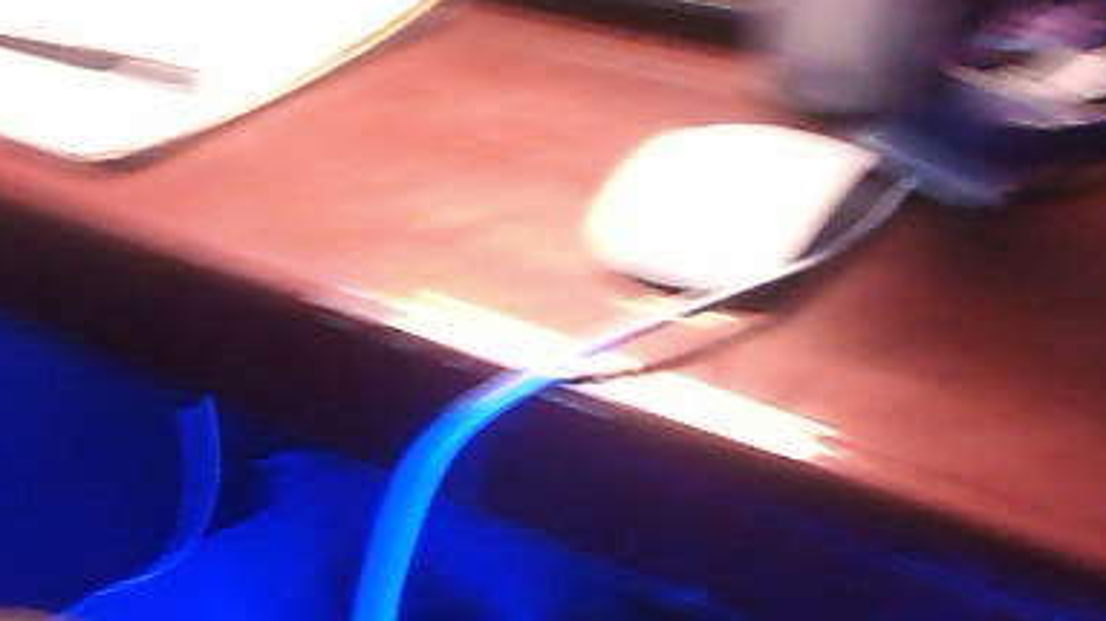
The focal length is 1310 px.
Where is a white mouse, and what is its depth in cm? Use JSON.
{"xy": [711, 206], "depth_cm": 43.3}
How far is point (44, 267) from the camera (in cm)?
46.6
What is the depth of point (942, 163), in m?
0.454
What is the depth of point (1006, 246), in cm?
41.9
